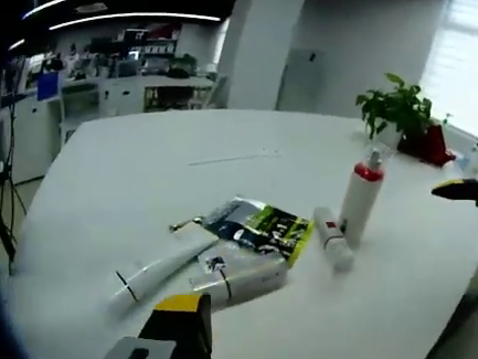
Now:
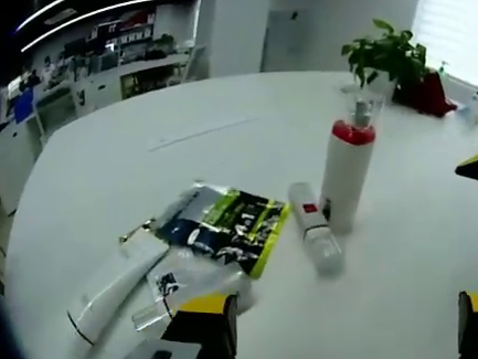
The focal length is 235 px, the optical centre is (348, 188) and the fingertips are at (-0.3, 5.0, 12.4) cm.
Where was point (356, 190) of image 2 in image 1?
[365, 215]
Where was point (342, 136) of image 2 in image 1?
[360, 173]
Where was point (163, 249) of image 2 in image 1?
[213, 239]
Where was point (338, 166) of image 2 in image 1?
[354, 195]
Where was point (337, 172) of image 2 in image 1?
[353, 200]
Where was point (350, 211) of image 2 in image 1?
[360, 230]
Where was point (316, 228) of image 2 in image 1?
[336, 238]
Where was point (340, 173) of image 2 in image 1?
[356, 201]
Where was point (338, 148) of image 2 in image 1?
[356, 182]
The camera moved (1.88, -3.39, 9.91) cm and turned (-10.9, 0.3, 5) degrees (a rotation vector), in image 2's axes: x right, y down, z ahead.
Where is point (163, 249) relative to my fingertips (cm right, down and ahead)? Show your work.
Same point in image 1: (213, 239)
Lens distortion: too large to triangulate
Estimated depth ≈ 19.2 cm
Right of the camera ≈ -20.2 cm
Down from the camera ≈ 6.6 cm
From the fingertips = (right, down, depth) - fingertips = (-20.2, 6.6, 19.2) - (-0.3, 5.0, 12.4) = (-19.9, 1.6, 6.8) cm
Would the fingertips close on that exact spot? no
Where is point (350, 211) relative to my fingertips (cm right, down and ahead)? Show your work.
Same point in image 1: (360, 230)
Lens distortion: small
Without the rotation = (360, 230) rotated by (10.9, -0.3, -5) degrees = (360, 184)
Disparity in y = 184 - 211 = -27 px
Pixels from centre = 184 - 188 = -4 px
Depth = (focal length × move down - pixels from centre × move ahead) / disparity = (235 × (-3.39) - (-4) × 9.91) / (-27) = (-796.65 - (-39.64)) / (-27) = -757.01 / (-27) = 28.0 cm
Right of the camera = (x - centre x) × depth / focal length = (350 - 348) × 28.0 / 235 = 0.2 cm
Down from the camera = (y - centre y) × depth / focal length = (211 - 188) × 28.0 / 235 = 2.7 cm
From the fingertips = (right, down, depth) - fingertips = (0.2, 2.7, 28.0) - (-0.3, 5.0, 12.4) = (0.5, -2.3, 15.6) cm
Would the fingertips close on that exact spot? no
